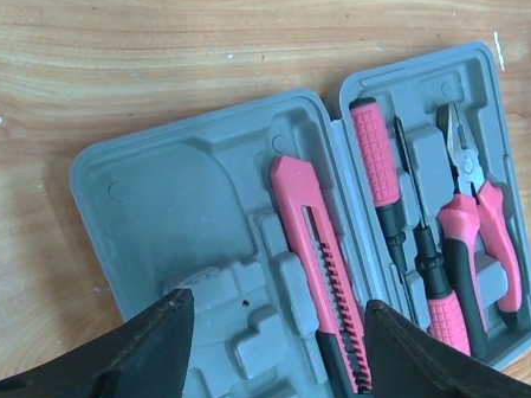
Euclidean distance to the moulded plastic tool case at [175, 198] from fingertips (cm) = 8.6
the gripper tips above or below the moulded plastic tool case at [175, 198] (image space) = below
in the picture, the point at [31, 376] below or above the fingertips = below
